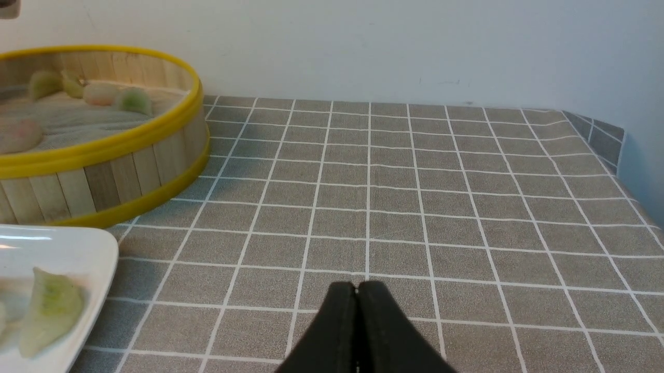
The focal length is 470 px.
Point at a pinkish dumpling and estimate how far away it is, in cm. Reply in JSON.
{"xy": [100, 92], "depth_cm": 48.9}
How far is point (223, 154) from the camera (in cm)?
47.1
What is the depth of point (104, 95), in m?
0.486
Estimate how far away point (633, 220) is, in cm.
37.8
